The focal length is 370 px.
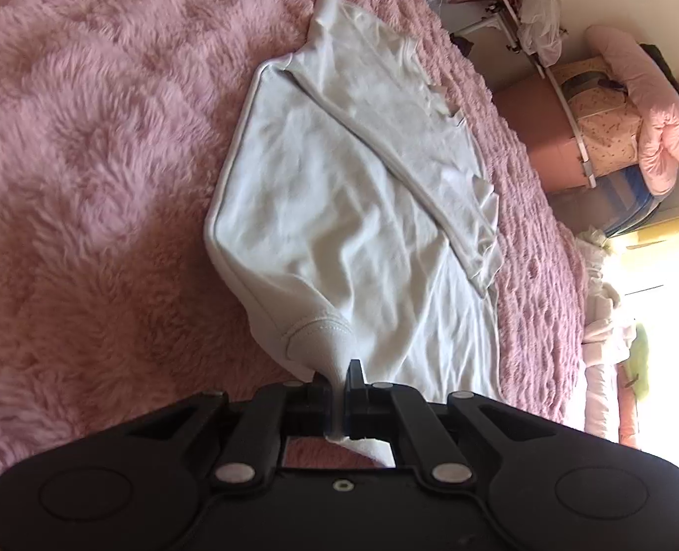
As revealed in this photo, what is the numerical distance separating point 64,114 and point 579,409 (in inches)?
57.71

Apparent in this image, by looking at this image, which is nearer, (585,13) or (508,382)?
(508,382)

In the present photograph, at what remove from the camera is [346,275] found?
0.983ft

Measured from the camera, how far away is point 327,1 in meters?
0.378

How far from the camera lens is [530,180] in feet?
3.590

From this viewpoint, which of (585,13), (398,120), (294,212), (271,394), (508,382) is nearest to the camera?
(271,394)

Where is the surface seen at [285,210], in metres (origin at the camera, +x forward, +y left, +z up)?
(0.273, 0.041, 0.049)

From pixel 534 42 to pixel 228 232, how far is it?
1.587 metres

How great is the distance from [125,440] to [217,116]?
238mm

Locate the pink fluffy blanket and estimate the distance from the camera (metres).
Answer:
[62,178], 0.145 metres

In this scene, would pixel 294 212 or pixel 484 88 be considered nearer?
pixel 294 212

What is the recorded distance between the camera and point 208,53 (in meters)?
0.244

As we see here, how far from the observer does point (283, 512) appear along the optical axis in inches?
2.01

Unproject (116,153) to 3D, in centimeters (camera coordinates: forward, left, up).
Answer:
(17.3, 12.6, 6.9)

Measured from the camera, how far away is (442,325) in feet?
1.383

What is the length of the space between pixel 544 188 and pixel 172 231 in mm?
1867

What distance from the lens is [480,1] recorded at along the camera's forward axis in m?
1.301

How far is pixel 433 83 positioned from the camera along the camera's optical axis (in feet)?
1.915
